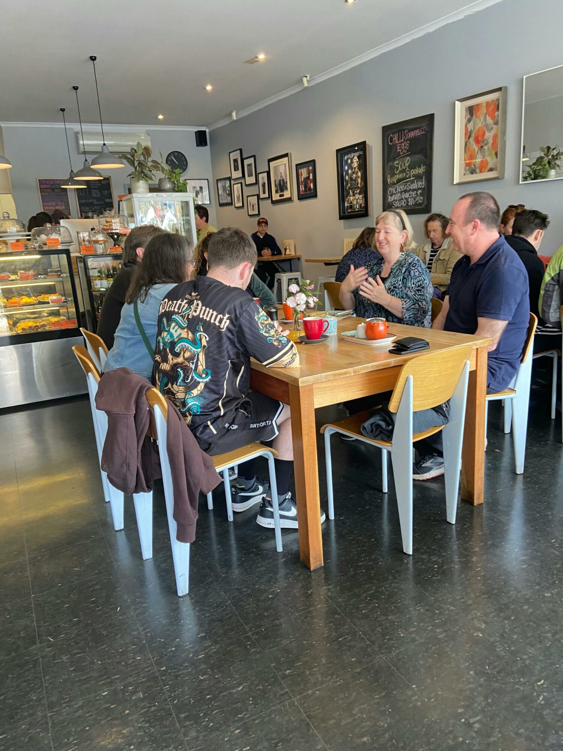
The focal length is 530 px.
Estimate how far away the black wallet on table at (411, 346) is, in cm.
207.8
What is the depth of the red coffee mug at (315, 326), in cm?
230.1
